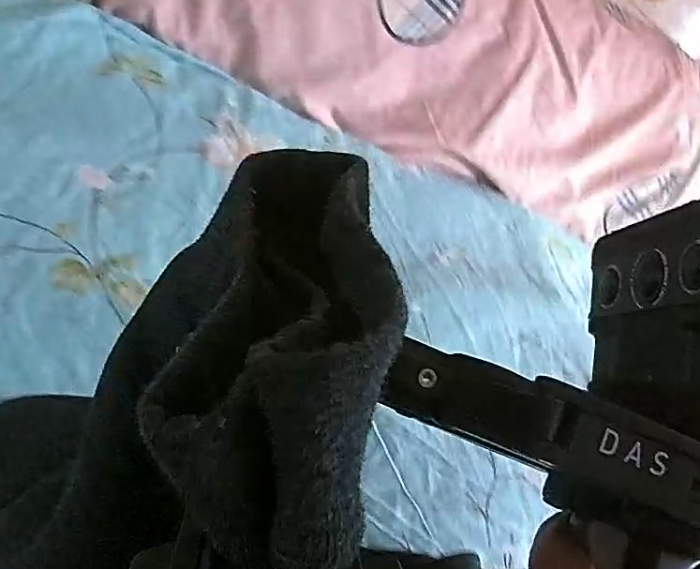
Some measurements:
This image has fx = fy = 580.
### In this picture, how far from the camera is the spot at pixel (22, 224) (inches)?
About 13.9 inches from the camera.

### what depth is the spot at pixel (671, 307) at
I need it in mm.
168 millimeters from the camera.

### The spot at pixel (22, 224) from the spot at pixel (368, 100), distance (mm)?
Just about 439 millimeters.

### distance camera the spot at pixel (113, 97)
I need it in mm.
It's about 494 millimeters away.

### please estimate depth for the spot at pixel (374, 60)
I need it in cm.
63.9 centimeters, roughly.

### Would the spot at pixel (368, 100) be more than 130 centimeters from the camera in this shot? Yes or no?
No.

